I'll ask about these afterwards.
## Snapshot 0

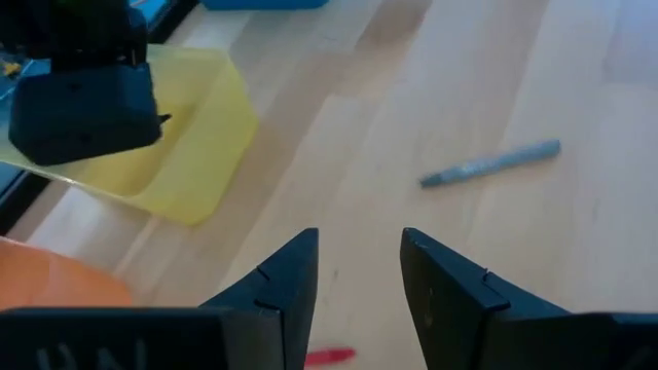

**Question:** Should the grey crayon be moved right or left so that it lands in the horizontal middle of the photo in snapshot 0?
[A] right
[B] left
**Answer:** B

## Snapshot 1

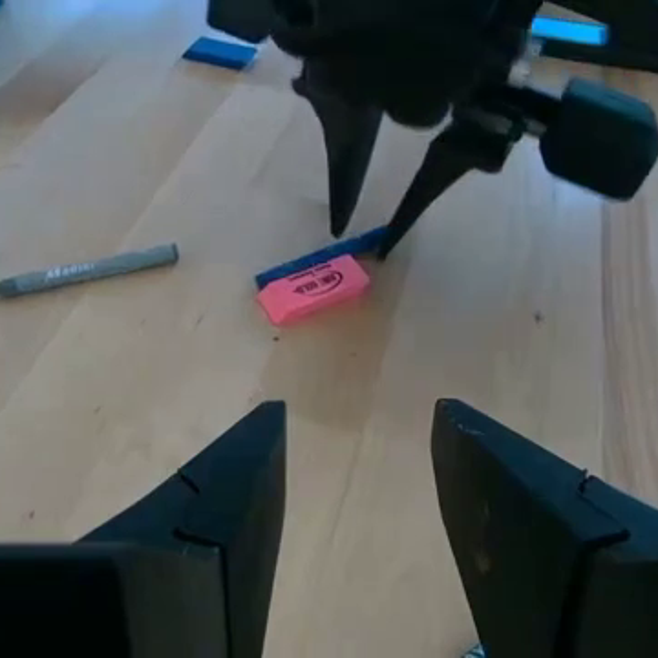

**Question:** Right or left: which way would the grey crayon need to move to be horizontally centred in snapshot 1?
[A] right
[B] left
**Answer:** A

